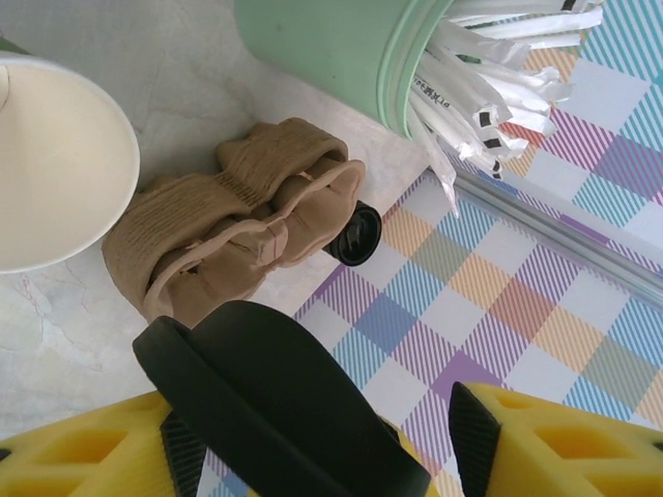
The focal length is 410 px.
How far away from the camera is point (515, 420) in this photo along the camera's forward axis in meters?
0.070

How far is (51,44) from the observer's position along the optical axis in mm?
226

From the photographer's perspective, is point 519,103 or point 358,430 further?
point 519,103

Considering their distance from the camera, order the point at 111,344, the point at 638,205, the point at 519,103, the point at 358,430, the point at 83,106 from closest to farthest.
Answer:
the point at 358,430 < the point at 83,106 < the point at 519,103 < the point at 111,344 < the point at 638,205

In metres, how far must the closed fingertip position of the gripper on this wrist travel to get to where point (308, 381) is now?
0.021

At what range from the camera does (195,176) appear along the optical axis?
0.305 meters

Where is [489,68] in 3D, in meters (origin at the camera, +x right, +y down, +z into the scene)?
(0.119, -0.131, 0.293)

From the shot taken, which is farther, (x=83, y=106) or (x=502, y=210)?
(x=502, y=210)

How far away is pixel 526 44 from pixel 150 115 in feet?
0.878

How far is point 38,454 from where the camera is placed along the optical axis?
61mm

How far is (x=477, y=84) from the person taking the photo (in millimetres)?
205

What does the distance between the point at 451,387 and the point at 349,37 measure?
62.3cm

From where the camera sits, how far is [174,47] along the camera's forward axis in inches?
11.03

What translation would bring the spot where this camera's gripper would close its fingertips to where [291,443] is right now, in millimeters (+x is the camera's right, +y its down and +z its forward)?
(-6, -4, -28)

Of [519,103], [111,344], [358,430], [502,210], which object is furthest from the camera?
[502,210]

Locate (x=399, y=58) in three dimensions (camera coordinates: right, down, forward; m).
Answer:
(0.042, -0.110, 0.233)

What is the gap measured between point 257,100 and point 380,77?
15.9 centimetres

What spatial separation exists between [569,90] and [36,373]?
47.9 centimetres

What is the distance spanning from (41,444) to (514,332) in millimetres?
778

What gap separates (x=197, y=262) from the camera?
33.7 cm

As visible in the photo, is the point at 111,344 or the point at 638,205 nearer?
the point at 111,344

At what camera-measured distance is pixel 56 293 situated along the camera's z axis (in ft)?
1.051

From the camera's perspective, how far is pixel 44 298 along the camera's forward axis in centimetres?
31.5

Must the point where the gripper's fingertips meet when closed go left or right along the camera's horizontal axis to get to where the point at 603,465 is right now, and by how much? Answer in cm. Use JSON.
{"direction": "right", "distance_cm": 3.9}

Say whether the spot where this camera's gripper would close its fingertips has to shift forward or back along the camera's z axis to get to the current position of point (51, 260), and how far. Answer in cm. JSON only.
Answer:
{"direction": "forward", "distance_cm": 8.5}

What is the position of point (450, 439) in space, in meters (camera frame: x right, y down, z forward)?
(0.207, 0.315, 0.671)

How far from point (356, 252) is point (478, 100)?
1.359ft
